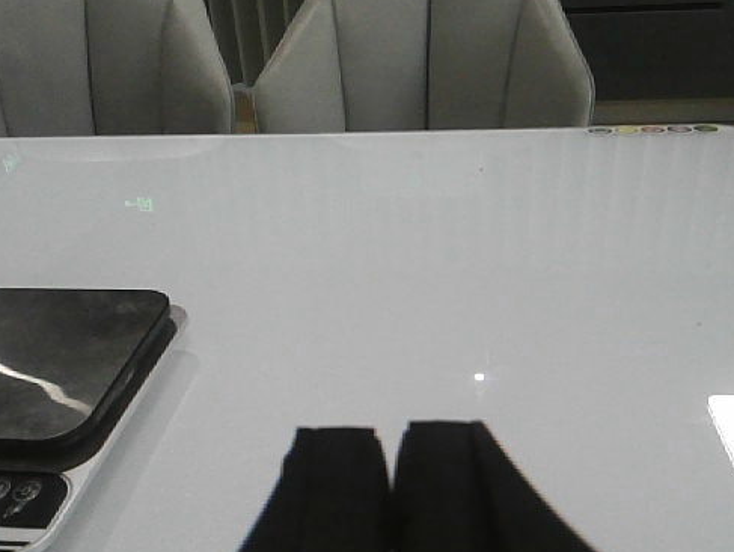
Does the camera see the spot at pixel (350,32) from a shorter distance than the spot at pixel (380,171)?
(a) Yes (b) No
b
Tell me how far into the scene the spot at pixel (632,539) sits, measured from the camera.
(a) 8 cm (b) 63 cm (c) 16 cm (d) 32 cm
d
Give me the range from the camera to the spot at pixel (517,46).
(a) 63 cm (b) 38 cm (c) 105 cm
c
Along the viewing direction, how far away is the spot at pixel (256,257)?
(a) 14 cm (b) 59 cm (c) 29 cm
b
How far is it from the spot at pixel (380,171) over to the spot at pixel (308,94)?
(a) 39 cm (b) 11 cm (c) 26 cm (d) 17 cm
a
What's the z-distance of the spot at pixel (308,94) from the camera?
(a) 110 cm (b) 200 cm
a
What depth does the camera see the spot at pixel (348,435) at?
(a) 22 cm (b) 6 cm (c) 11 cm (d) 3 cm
c
